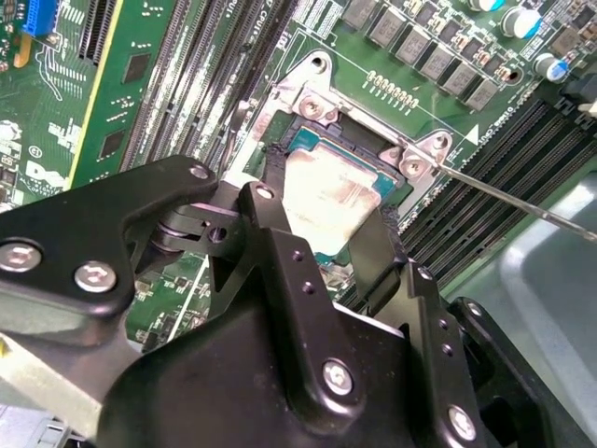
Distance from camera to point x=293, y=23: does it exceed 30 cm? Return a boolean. false
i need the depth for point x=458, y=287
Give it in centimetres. About 18.7 cm from the camera.
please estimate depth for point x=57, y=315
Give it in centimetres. Depth: 5.5 cm.
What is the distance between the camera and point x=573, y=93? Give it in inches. 4.6 in from the camera.
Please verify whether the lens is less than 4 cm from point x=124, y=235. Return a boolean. false
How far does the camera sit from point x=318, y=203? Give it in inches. About 6.0 in.
